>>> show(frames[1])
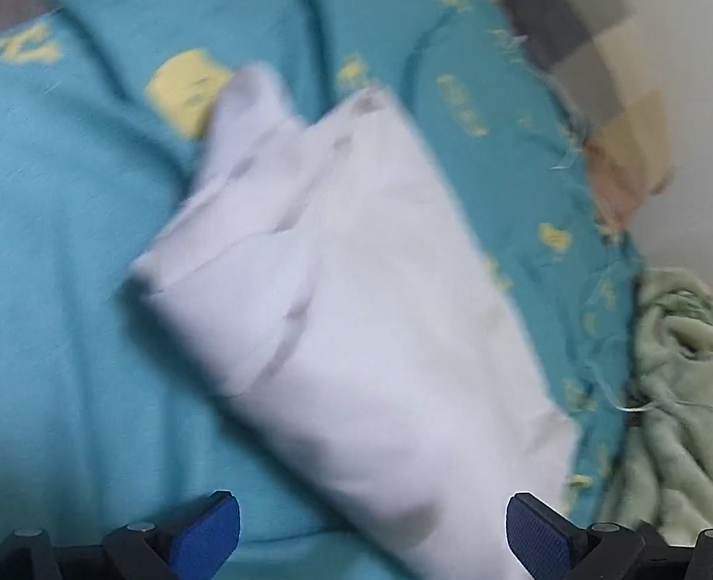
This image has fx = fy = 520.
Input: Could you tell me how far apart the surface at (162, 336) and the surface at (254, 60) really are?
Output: About 0.181m.
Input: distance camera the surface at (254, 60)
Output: About 0.277m.
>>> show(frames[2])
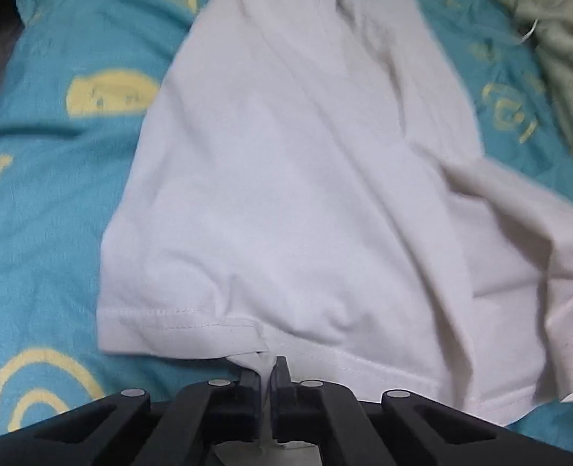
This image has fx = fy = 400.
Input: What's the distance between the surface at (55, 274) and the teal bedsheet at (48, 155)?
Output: About 0.083m.
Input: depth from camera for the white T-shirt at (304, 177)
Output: About 0.211m.
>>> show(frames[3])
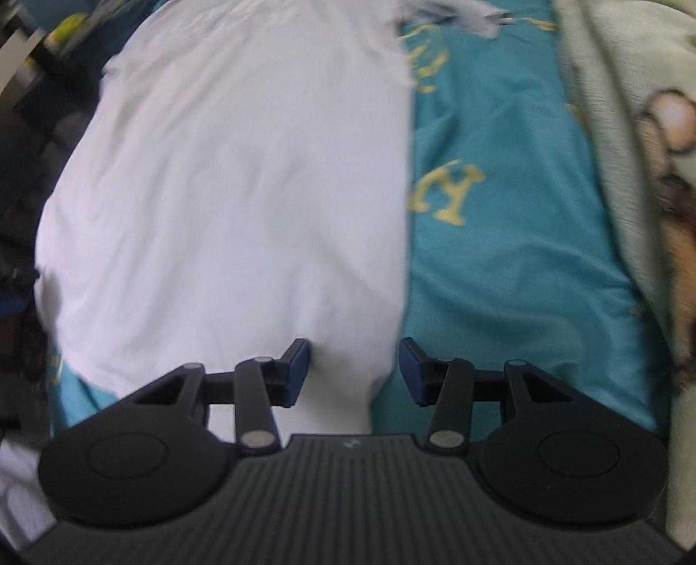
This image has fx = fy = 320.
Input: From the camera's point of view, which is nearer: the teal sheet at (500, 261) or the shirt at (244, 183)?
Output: The teal sheet.
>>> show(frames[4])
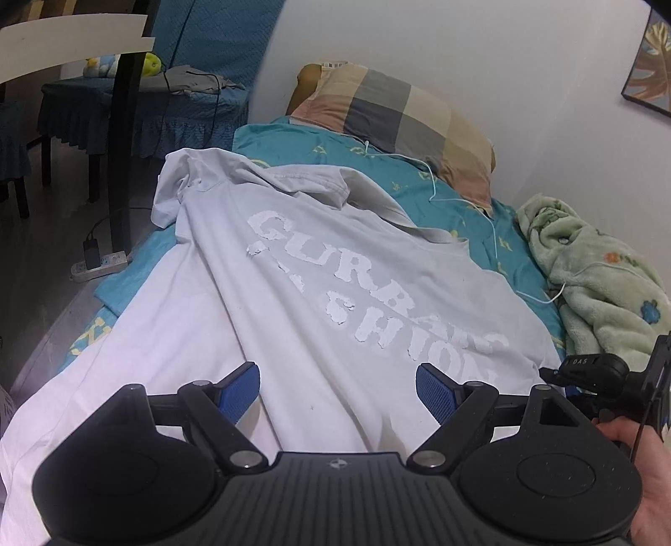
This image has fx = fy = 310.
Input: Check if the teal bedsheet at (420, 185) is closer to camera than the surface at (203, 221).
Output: Nope.
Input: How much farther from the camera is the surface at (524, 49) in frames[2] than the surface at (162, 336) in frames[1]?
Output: 0.398m.
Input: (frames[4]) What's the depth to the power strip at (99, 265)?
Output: About 0.662m.
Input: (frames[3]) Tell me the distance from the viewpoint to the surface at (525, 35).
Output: About 0.271m.
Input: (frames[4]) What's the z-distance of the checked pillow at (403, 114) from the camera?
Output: About 0.894m.
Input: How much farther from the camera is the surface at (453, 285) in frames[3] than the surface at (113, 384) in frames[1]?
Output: 0.031m.
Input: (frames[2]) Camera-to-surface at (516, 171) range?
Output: About 0.330m.
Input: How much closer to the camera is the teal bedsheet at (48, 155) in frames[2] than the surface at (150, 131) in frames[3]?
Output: 0.045m.
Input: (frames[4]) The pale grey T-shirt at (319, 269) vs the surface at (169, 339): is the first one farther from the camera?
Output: Yep.
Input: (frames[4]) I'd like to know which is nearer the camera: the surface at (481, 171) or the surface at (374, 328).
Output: The surface at (374, 328).
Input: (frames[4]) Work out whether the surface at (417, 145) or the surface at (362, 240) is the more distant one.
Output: The surface at (417, 145).
